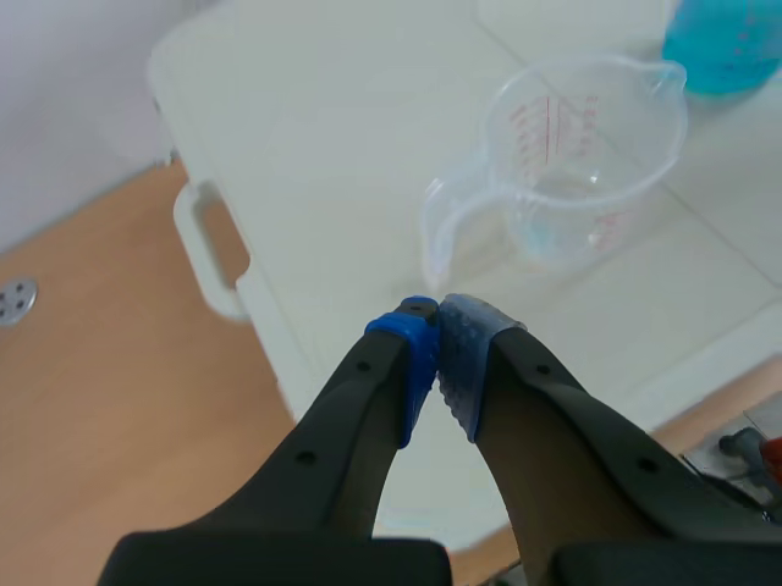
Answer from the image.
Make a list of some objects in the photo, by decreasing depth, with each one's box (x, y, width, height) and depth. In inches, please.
- white plastic tray: [149, 0, 631, 547]; 15.3 in
- blue liquid container: [662, 0, 120, 94]; 11.6 in

